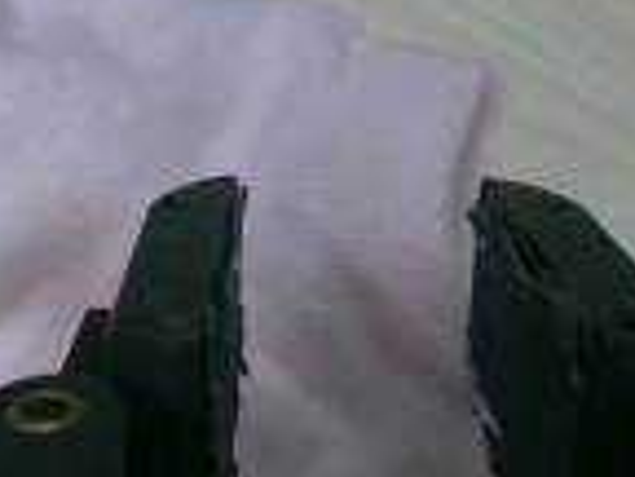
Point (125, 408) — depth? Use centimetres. Around 7.3 centimetres.
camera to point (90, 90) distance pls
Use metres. Around 0.116 metres.
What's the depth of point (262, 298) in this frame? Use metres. Around 0.128 metres.
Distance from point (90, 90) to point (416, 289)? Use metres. Around 0.048 metres.
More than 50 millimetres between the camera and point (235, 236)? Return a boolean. True
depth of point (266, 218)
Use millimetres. Around 122 millimetres.
